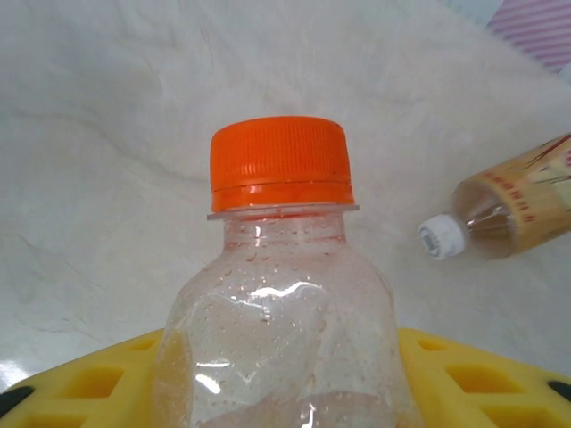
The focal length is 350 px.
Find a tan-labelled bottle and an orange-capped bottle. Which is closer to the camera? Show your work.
Tan-labelled bottle: pixel (510, 209), depth ≈ 23.5 cm
Orange-capped bottle: pixel (280, 339), depth ≈ 6.8 cm
Compare the depths: 6.8 < 23.5
Answer: orange-capped bottle
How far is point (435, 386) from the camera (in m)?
0.063
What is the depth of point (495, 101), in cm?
33.0
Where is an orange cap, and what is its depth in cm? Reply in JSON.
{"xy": [268, 160], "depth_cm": 7.8}
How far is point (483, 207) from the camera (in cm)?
24.5
